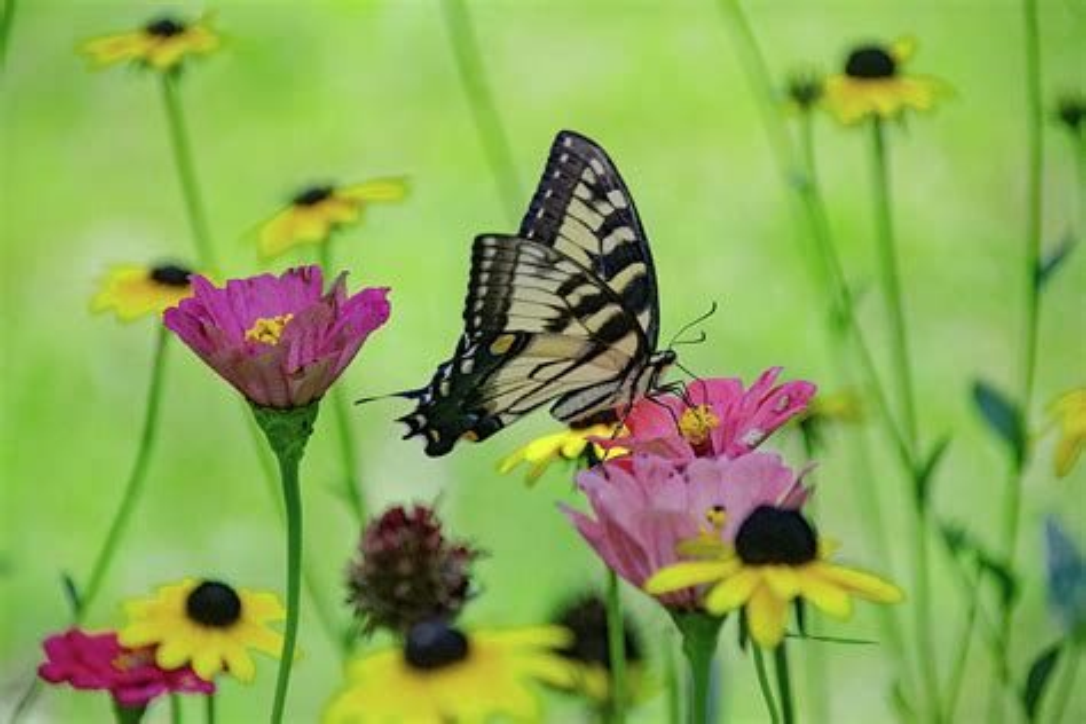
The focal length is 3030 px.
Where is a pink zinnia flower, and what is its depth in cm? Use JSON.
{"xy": [677, 507], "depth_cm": 67.7}
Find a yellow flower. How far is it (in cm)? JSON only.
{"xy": [773, 576], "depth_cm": 66.9}
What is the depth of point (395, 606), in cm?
72.1
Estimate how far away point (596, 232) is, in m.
0.916
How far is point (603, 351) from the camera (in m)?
0.886
